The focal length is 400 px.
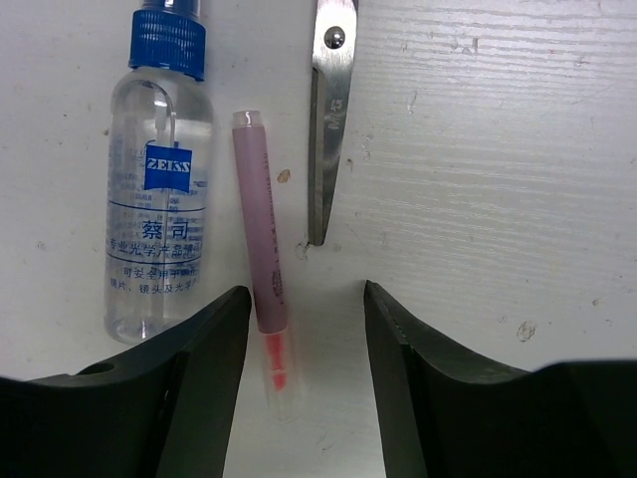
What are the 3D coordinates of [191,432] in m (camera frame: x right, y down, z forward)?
(-0.027, 0.040, 0.082)

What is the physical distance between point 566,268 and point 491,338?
37mm

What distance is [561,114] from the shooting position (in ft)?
0.427

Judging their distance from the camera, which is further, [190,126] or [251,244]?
[251,244]

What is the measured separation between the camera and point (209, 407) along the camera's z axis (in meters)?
0.095

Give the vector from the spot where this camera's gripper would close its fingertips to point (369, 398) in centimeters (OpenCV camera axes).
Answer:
(2.5, 4.4, 1.0)

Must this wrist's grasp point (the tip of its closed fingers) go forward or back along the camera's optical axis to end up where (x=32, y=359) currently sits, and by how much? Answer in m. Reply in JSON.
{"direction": "forward", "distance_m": 0.021}

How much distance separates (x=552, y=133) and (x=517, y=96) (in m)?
0.018

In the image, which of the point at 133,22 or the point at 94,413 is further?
the point at 133,22

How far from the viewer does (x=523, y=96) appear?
0.130 meters

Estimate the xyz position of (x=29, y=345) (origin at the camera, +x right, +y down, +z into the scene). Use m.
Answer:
(-0.126, 0.045, 0.168)

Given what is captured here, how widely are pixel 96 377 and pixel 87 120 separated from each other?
11.7 cm

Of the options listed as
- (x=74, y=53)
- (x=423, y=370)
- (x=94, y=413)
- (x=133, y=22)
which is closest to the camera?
(x=94, y=413)

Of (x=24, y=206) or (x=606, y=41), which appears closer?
(x=606, y=41)

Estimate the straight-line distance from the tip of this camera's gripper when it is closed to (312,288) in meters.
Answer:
0.003

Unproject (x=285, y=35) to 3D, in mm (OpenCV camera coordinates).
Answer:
(-12, -70, 133)

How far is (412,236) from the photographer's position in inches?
5.65

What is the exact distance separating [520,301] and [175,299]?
124 mm

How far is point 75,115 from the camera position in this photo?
145mm

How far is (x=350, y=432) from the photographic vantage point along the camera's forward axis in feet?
0.535

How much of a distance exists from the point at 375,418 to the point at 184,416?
10.3cm

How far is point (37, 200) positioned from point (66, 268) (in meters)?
0.029

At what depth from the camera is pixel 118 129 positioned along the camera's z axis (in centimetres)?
11.9

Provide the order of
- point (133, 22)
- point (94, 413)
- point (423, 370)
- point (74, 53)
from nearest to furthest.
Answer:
point (94, 413)
point (423, 370)
point (133, 22)
point (74, 53)

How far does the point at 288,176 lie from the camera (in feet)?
0.469

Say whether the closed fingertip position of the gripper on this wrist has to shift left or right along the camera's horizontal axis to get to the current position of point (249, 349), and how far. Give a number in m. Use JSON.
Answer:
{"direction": "left", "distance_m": 0.024}

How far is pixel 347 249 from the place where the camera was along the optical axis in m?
0.147
